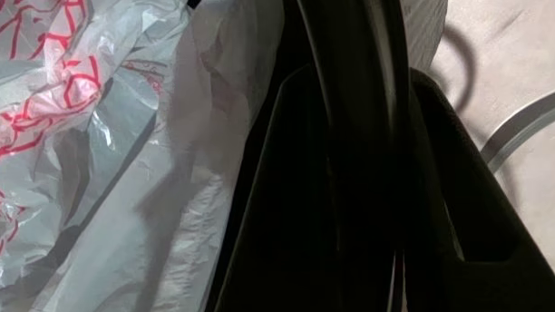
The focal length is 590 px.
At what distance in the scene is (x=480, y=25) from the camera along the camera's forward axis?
0.384 metres

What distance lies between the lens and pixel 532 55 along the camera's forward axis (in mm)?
388

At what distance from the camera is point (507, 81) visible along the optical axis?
0.398 m

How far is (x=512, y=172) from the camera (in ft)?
1.396

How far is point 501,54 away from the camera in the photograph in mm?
391

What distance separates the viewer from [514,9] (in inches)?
14.85

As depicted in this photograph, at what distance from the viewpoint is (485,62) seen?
394 mm

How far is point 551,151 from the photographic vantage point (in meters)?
0.415
